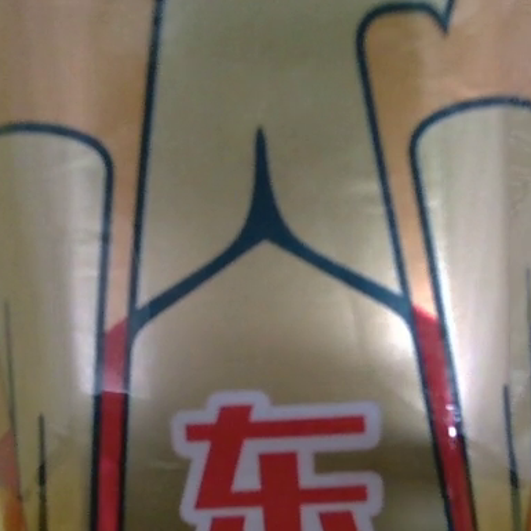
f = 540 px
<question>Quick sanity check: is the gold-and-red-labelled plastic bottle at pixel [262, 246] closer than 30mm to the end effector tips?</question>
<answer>No</answer>
